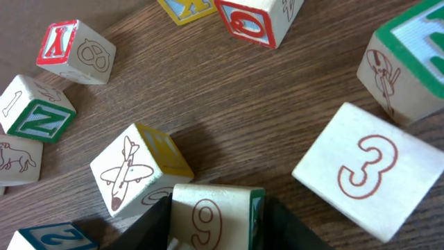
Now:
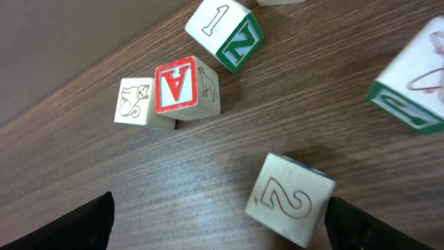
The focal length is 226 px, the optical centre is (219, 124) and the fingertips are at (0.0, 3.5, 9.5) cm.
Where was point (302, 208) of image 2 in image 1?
out of view
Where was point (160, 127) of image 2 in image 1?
out of view
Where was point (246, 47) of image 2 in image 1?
[54, 122]
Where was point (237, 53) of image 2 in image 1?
[44, 128]
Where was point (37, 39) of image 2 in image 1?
out of view
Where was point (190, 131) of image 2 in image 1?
[15, 196]
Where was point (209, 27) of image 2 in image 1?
[7, 108]
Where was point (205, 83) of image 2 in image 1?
[7, 157]
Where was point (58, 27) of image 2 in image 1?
out of view
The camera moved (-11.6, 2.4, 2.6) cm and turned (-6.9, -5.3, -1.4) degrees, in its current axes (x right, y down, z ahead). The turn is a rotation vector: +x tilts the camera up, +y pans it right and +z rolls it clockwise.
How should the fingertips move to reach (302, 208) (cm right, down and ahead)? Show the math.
In image 1: out of view, so can't triangulate
Estimated depth ≈ 9.4 cm
Right of the camera = (x - centre x) · depth / focal length = (302 - 219) · 9.4 / 226 = 3.5 cm
Down from the camera = (y - centre y) · depth / focal length = (208 - 124) · 9.4 / 226 = 3.5 cm
Offset = (right, down, depth) - fingertips = (3.5, 3.5, 9.4) - (0.0, 3.5, 9.5) = (3.5, 0.0, -0.1) cm
Between the fingers? maybe
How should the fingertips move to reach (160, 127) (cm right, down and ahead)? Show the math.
In image 1: out of view, so can't triangulate
Estimated depth ≈ 15.1 cm
Right of the camera = (x - centre x) · depth / focal length = (160 - 219) · 15.1 / 226 = -3.9 cm
Down from the camera = (y - centre y) · depth / focal length = (127 - 124) · 15.1 / 226 = 0.2 cm
Offset = (right, down, depth) - fingertips = (-3.9, 0.2, 15.1) - (0.0, 3.5, 9.5) = (-3.9, -3.3, 5.6) cm
Between the fingers? no
